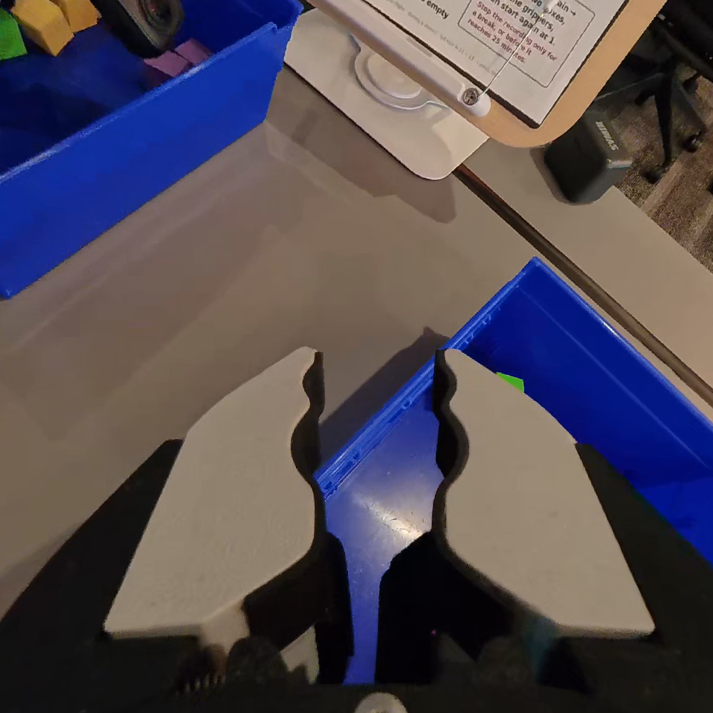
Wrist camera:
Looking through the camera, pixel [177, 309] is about 36.0 centimeters away.
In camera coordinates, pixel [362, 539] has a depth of 32.2 centimeters.
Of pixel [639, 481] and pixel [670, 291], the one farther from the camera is pixel [670, 291].
